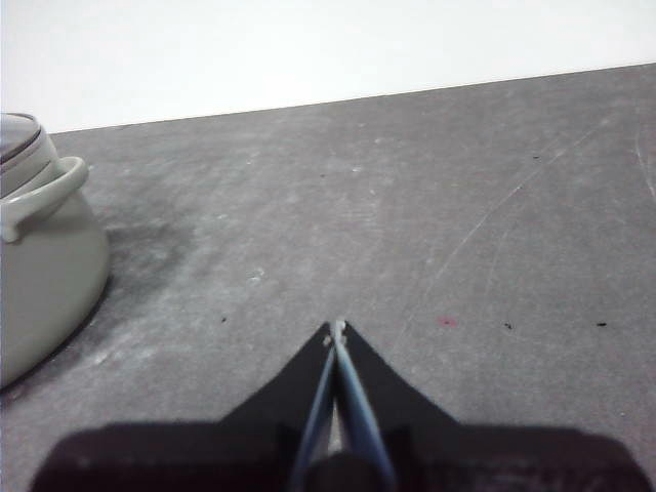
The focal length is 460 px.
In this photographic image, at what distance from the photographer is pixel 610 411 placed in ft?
0.749

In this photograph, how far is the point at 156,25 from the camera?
73.2 centimetres

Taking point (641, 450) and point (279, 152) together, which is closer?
point (641, 450)

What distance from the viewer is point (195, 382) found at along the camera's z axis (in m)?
0.290

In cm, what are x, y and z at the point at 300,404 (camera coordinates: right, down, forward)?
(-0.6, 2.9, 8.4)

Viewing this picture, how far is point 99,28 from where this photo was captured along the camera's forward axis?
0.748 metres

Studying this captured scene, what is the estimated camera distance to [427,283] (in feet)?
1.089

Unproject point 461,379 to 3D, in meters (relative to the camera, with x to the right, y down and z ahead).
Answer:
(0.070, 0.076, 0.259)

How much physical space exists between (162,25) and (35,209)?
57.2cm

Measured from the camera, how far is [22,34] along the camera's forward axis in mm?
772

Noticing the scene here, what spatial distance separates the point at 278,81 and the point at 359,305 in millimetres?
543

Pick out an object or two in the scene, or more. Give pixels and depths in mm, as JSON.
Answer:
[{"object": "pot", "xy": [42, 268], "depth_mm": 297}]

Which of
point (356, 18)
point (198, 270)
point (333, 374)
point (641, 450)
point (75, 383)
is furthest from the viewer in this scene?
point (356, 18)

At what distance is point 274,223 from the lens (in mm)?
443

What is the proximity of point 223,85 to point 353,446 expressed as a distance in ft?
2.512

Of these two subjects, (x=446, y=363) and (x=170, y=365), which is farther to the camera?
(x=170, y=365)

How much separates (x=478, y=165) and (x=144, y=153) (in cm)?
48.3

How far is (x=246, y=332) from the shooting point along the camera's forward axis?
1.052 ft
